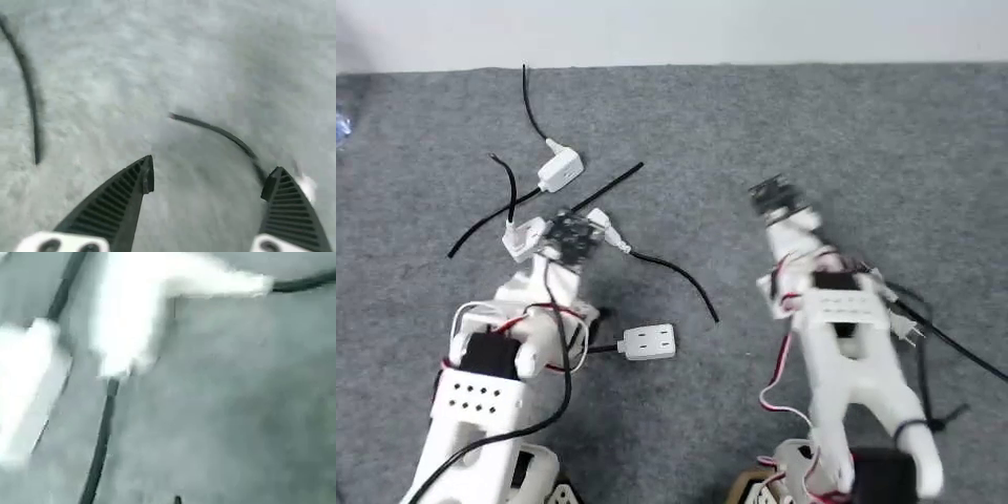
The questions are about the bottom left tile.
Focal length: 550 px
What's the camera's distance to point 170,449? [centimetres]
21 cm
Is point 259,437 farther from the camera than point 59,252, or is it the other way around?
Point 59,252
I'm checking: point 49,416 further than 10 cm from the camera? Return a boolean.
True
Compute the depth of point 323,412 in camera coordinates. [centimetres]
20 cm
